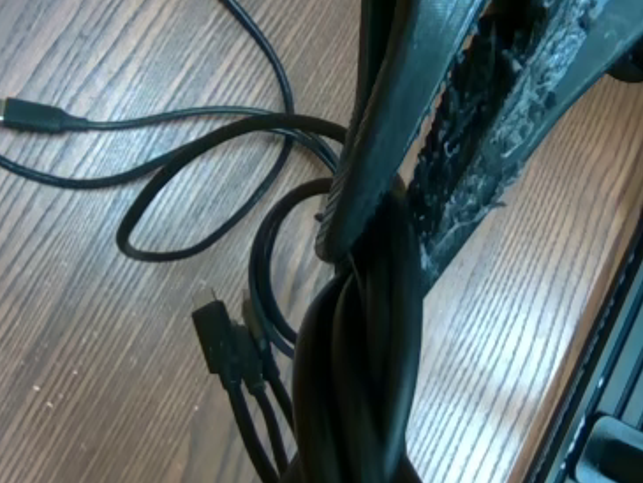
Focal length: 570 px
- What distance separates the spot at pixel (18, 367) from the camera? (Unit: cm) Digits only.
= 29.7
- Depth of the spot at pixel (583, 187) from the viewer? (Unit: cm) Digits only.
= 36.0
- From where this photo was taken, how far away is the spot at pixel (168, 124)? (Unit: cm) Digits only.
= 31.5
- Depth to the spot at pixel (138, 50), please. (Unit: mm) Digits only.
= 313
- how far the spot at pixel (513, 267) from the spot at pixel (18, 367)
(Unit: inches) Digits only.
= 11.1
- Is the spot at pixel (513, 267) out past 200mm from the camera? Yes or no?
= Yes.
